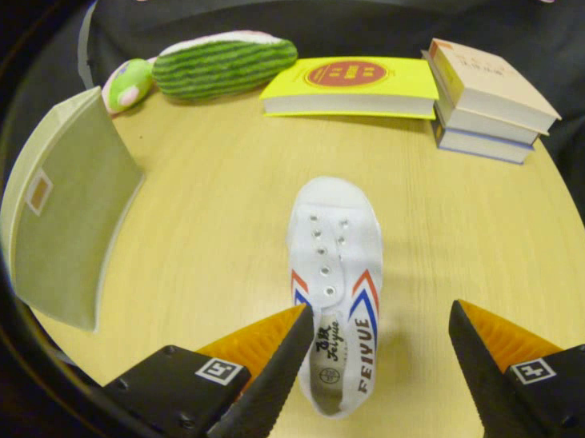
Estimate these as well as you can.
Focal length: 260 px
In this photo, of the table at (470, 236) and pixel (533, 173), the one closer to the camera is the table at (470, 236).
Pixel (512, 364) is at a depth of 6 cm.
The segment joining the table at (470, 236) and pixel (466, 274) has a length of 6 cm.
The distance between the camera and pixel (475, 114) comes out to 25 cm.
In the depth comparison of pixel (213, 161) and pixel (466, 274), the closer one is pixel (466, 274).
The Euclidean distance from pixel (282, 235) to pixel (475, 114) measures 31 cm.
